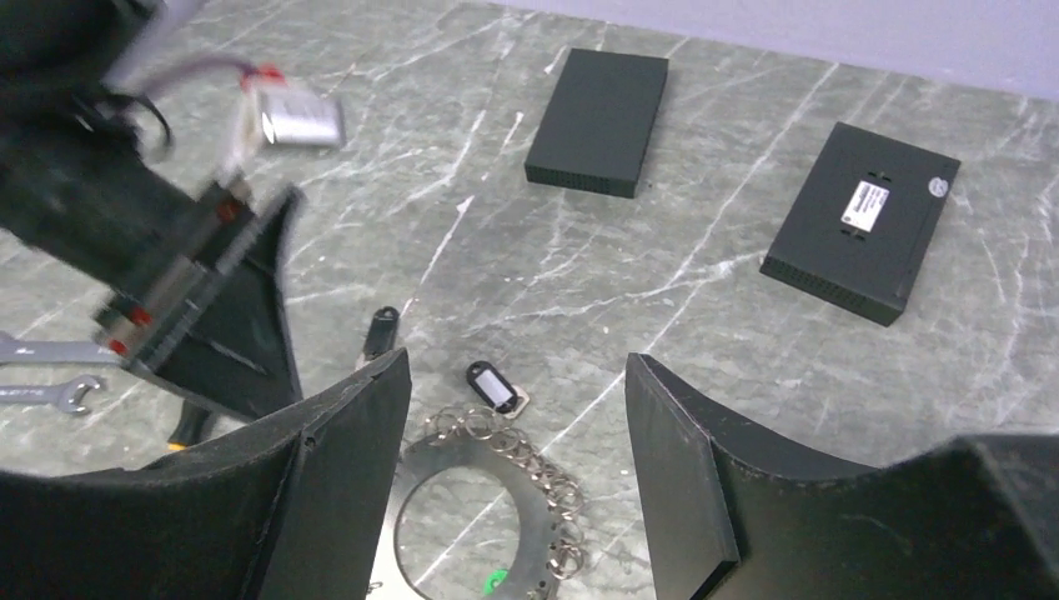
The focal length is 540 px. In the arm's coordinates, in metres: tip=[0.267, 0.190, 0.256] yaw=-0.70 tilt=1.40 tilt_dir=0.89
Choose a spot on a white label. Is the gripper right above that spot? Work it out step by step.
White label: at (869, 196)
Spot straight below the gripper: (582, 511)
Error right in the picture ≈ 0.239 m
Error up in the picture ≈ 0.224 m
Picture right, in the arm's axes = (cos(yaw), sin(yaw)) = (cos(-0.70), sin(-0.70)) = (0.765, -0.644)
Picture up, in the arm's axes = (-sin(yaw), cos(yaw)) = (0.644, 0.765)
Move = error right × picture right + error up × picture up = 0.239 × (0.765, -0.644) + 0.224 × (0.644, 0.765) = (0.327, 0.017) m
Goal = tip + move = (0.267, 0.190) + (0.327, 0.017) = (0.594, 0.207) m
Distance to move = √(0.327² + 0.017²) = 0.327 m
Lined up (within 0.02 m)? 0.327 ≥ 0.02, so no
